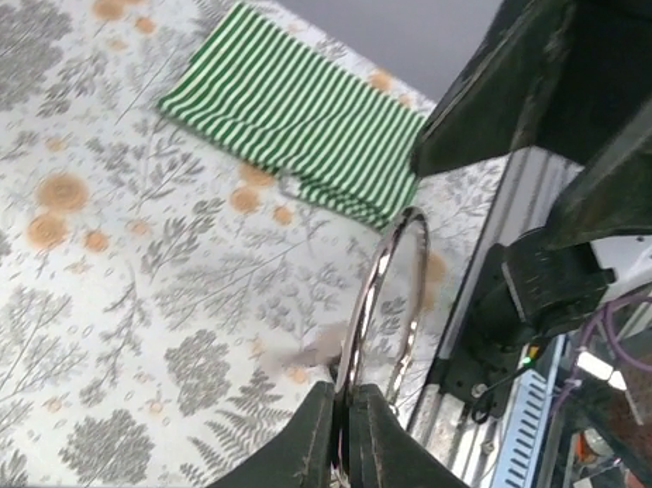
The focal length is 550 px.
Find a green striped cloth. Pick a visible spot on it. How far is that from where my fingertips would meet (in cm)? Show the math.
Where the fingertips would meet: pixel (338, 393), depth ≈ 14.9 cm
Green striped cloth: pixel (262, 96), depth ≈ 57.9 cm
Forward = object depth - fingertip depth = 57.9 - 14.9 = 43.0 cm
Right of the fingertips ≈ -9.2 cm
Down from the fingertips ≈ -26.2 cm
Straight-line distance = sqrt(forward^2 + right^2 + down^2) = sqrt(43.0^2 + (-9.2)^2 + (-26.2)^2) = 51.2 cm
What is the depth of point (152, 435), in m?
0.42
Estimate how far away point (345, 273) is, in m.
0.54
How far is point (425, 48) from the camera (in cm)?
69.8
